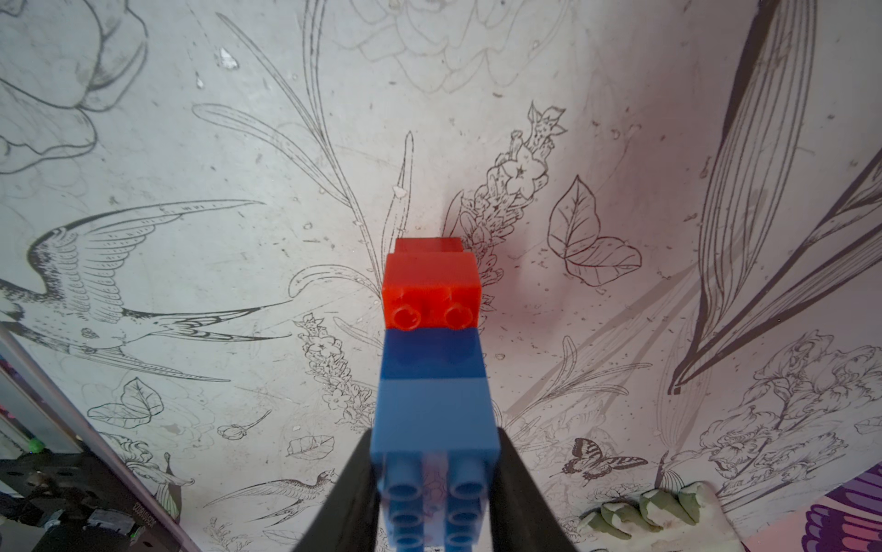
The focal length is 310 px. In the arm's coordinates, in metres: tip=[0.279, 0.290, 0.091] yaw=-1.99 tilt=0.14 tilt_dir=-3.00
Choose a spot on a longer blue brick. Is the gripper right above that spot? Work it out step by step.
Longer blue brick: pixel (434, 411)
Where the gripper would land: (435, 447)
Error right in the picture: about -0.001 m
Error up in the picture: about 0.018 m
Picture right, in the arm's axes = (cos(yaw), sin(yaw)) = (cos(-1.99), sin(-1.99)) = (-0.407, -0.913)
Picture up, in the arm's axes = (-sin(yaw), cos(yaw)) = (0.913, -0.407)
Move = error right * picture right + error up * picture up = -0.001 * (-0.407, -0.913) + 0.018 * (0.913, -0.407) = (0.017, -0.006) m
Goal = tip + move = (0.279, 0.290) + (0.017, -0.006) = (0.296, 0.284) m
Distance to move = sqrt(0.017^2 + (-0.006)^2) = 0.018 m
Lined up (within 0.02 m)? 0.018 < 0.02, so yes
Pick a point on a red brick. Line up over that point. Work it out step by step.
Red brick: pixel (432, 286)
Where the gripper would land: (435, 447)
Error right in the picture: about 0.001 m
Error up in the picture: about 0.035 m
Picture right, in the arm's axes = (cos(yaw), sin(yaw)) = (cos(-1.99), sin(-1.99)) = (-0.407, -0.913)
Picture up, in the arm's axes = (-sin(yaw), cos(yaw)) = (0.913, -0.407)
Move = error right * picture right + error up * picture up = 0.001 * (-0.407, -0.913) + 0.035 * (0.913, -0.407) = (0.032, -0.015) m
Goal = tip + move = (0.279, 0.290) + (0.032, -0.015) = (0.311, 0.275) m
Distance to move = sqrt(0.032^2 + (-0.015)^2) = 0.035 m
Lined up before moving (within 0.02 m)? 0.035 >= 0.02, so no
